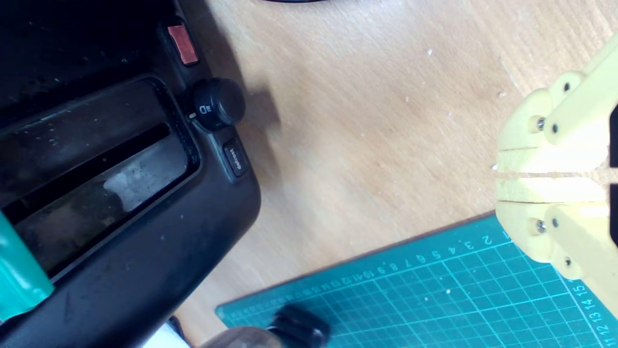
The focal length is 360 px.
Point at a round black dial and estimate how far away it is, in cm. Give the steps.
Location: (218, 103)
Opposite edges: (211, 78), (226, 126)
Span in the image = sqrt((226 - 211)^2 + (126 - 78)^2) = 50 px
Real span ≈ 3.2 cm
Depth = focal length * real span / span in the image = 360 * 3.2 / 50 = 23.0 cm
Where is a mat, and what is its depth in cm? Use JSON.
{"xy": [434, 300], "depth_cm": 31.0}
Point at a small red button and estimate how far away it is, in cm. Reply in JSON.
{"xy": [183, 44], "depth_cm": 22.9}
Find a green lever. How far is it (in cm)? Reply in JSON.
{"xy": [19, 276], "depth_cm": 11.7}
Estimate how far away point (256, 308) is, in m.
0.45
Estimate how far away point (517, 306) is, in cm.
27.3
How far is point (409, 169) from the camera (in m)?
0.26
